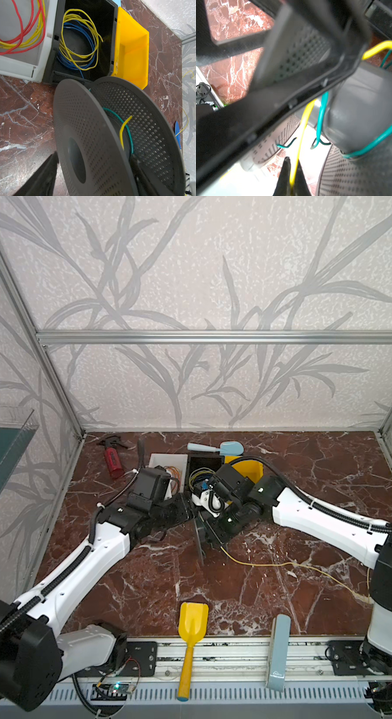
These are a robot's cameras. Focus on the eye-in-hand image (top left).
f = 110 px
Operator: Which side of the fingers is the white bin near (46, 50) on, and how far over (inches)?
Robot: Left 2.6 inches
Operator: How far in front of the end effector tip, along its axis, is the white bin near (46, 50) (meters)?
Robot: 0.111 meters
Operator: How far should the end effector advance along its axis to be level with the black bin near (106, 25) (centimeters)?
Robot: 22.5 centimeters
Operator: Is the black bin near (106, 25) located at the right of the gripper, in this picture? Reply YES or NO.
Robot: YES
